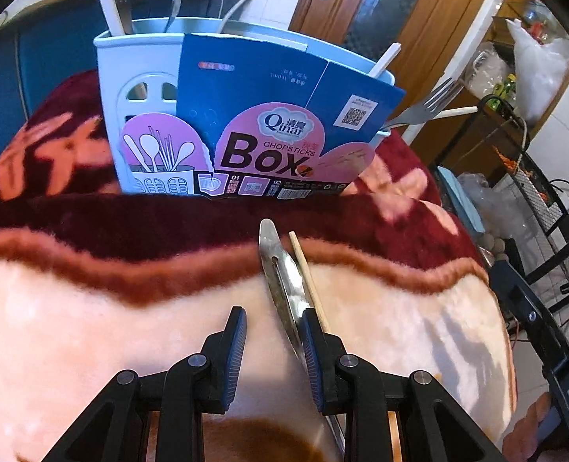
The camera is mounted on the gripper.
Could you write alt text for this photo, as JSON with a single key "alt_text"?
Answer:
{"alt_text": "Black gripper fingers reach toward a metal utensil and a thin stick on a fleece blanket, in front of a blue holder labelled as a chopsticks box."}
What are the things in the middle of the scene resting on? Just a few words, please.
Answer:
a soft, patterned fleece blanket
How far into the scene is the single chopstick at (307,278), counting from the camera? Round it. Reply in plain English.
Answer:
It's roughly 0.14 metres from the lens.
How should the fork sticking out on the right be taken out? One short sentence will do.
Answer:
Grip it firmly and lift it out slowly, keeping the prongs pointed away from people.
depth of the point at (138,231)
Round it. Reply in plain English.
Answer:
I'd estimate 0.13 metres.
